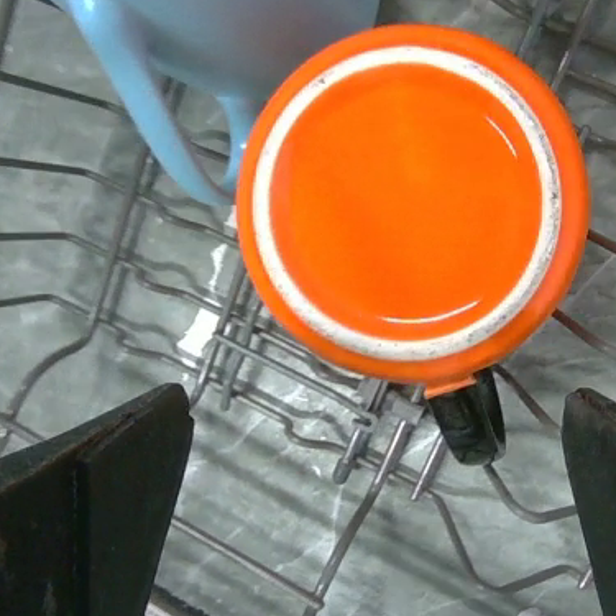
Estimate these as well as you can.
Which side of centre would the dark handle seen at column 470, row 421 appear on in a copy of this photo wrongly mirrored left-to-right twice, right or left? Format: JSON
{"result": "right"}

Working up from the photo's lower edge, would the large orange cup seen at column 409, row 201 be met later than the dark handle seen at column 470, row 421? Format: JSON
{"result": "yes"}

If the two vertical halves of the frame changed places, would the dark handle seen at column 470, row 421 be found to the right of the centre line? Format: JSON
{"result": "no"}

